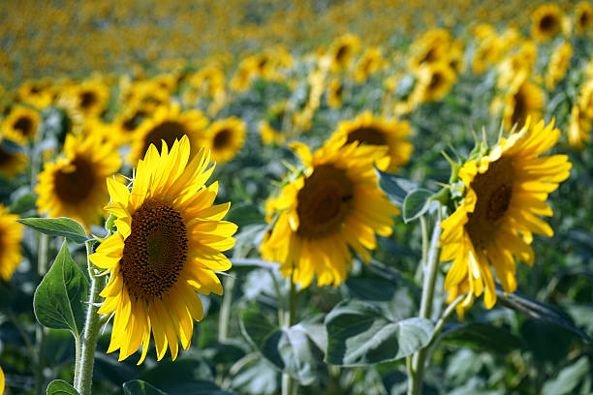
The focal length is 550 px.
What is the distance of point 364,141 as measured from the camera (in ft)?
8.18

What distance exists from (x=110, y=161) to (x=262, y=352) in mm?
1170

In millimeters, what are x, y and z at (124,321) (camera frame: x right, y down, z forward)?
(-286, 207, 919)

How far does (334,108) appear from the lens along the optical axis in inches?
185

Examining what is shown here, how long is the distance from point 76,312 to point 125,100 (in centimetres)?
372

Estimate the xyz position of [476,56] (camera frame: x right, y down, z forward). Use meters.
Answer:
(1.64, -1.29, 5.05)

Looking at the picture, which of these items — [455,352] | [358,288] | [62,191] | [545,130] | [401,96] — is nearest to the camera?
[545,130]

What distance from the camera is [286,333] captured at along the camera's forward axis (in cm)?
151

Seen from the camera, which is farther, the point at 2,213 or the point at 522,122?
the point at 522,122

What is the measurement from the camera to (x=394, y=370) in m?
1.87

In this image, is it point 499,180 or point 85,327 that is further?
point 499,180

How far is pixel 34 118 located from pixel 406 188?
3.13 m

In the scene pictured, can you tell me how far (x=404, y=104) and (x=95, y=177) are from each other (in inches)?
82.9

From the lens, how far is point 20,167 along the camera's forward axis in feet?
11.3

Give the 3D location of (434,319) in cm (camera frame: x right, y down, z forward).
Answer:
(40, 35, 159)

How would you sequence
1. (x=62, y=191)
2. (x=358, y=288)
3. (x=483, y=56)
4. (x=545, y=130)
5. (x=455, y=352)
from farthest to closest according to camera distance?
1. (x=483, y=56)
2. (x=455, y=352)
3. (x=62, y=191)
4. (x=358, y=288)
5. (x=545, y=130)

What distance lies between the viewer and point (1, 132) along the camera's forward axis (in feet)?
10.00

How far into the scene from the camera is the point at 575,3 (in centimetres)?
984

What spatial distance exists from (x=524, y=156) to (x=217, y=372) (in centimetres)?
122

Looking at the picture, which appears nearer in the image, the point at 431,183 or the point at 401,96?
the point at 431,183

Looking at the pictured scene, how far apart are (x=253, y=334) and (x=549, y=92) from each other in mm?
2209

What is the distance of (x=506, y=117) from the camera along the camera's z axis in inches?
105

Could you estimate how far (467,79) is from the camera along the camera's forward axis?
17.1ft
